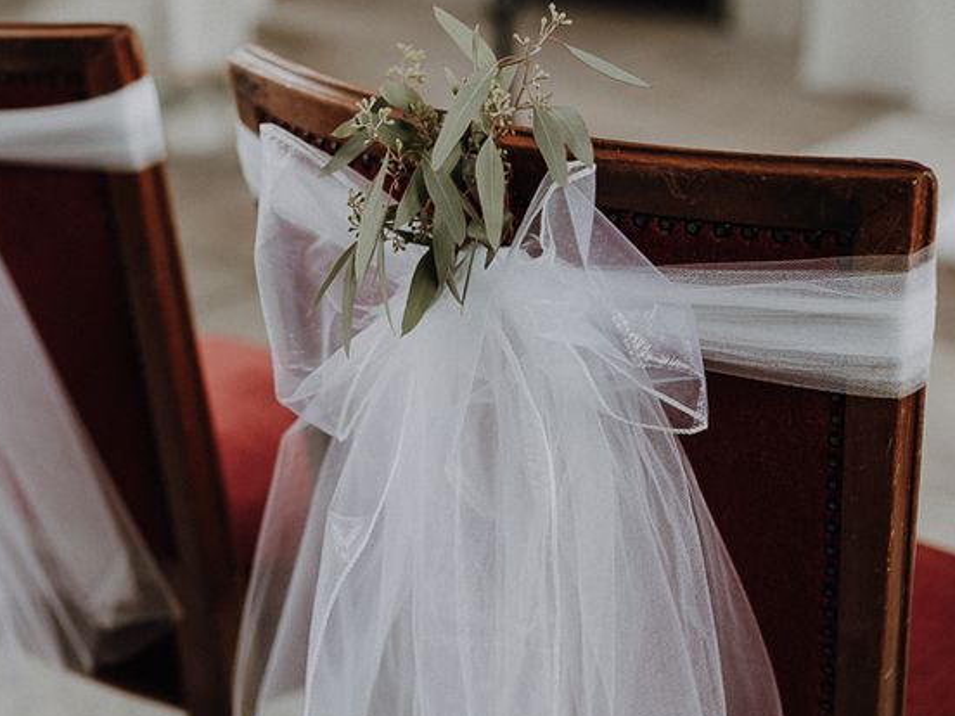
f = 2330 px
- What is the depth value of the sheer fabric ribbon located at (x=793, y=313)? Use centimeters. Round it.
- 143 centimeters
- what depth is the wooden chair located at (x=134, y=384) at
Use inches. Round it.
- 74 inches
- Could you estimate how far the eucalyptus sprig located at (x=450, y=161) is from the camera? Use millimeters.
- 1448 millimeters
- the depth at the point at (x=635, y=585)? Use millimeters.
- 1522 millimeters
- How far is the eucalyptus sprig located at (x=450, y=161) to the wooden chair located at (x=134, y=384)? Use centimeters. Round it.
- 52 centimeters
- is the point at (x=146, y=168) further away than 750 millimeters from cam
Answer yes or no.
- yes
